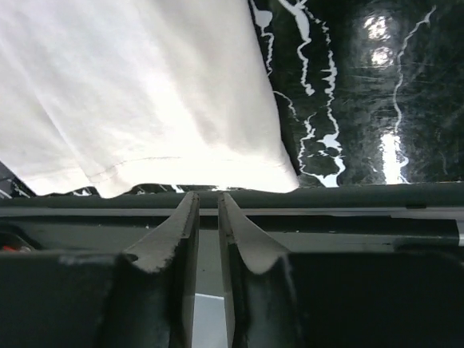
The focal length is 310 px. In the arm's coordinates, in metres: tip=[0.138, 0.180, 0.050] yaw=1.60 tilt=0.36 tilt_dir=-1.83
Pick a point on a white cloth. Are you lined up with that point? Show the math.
White cloth: pixel (113, 78)
Going straight down, the gripper lands at: (230, 150)
Offset right in the image ≈ -0.064 m
Offset up in the image ≈ 0.035 m
Image right, in the arm's axes = (cos(yaw), sin(yaw)) = (cos(1.60), sin(1.60)) = (-0.029, 1.000)
Image up, in the arm's axes = (-sin(yaw), cos(yaw)) = (-1.000, -0.029)
Move = offset right · image right + offset up · image up = -0.064 · (-0.029, 1.000) + 0.035 · (-1.000, -0.029) = (-0.033, -0.065) m
New position = tip + move = (0.138, 0.180) + (-0.033, -0.065) = (0.105, 0.115) m
Distance to move = √((-0.033)² + (-0.065)²) = 0.073 m
Lined up (within 0.02 m)? 0.073 ≥ 0.02, so no
